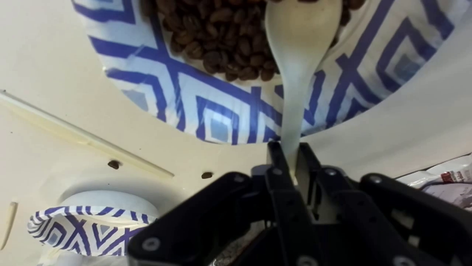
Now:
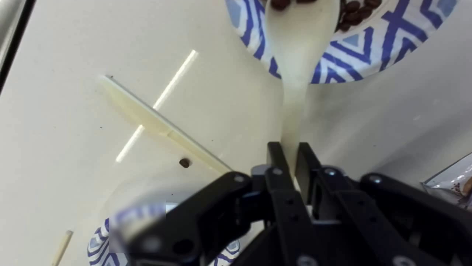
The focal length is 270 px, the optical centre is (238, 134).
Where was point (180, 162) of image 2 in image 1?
[109, 163]
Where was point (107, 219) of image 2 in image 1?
[38, 212]
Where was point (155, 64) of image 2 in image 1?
[54, 83]
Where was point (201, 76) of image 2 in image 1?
[113, 96]
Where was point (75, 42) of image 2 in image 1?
out of view
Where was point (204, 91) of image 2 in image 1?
[120, 109]
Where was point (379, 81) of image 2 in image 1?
hidden
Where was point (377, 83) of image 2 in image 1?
hidden
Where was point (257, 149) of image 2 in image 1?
[191, 158]
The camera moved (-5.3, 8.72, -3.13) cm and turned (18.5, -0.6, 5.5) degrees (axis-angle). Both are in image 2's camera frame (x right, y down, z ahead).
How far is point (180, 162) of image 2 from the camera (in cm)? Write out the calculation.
Same point in image 1: (109, 163)
Lens distortion: small
With the camera's turn undone = (109, 163) rotated by (-18.5, 0.6, -5.5) degrees = (108, 271)
Parallax in y = 271 - 162 = 109 px
Pixels from centre = 271 - 134 = 137 px
Depth = (focal length × move down - pixels from centre × move ahead) / parallax = (270 × 8.72 - 137 × (-3.13)) / 109 = (2354.4 - (-428.81)) / 109 = 2783.21 / 109 = 25.5 cm
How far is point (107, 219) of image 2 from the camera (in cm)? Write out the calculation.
Same point in image 1: (38, 212)
Lens distortion: small
With the camera's turn undone = (38, 212) rotated by (-18.5, 0.6, -5.5) degrees = (21, 343)
Parallax in y = 343 - 219 = 124 px
Pixels from centre = 343 - 134 = 209 px
Depth = (focal length × move down - pixels from centre × move ahead) / parallax = (270 × 8.72 - 209 × (-3.13)) / 124 = (2354.4 - (-654.17)) / 124 = 3008.57 / 124 = 24.3 cm
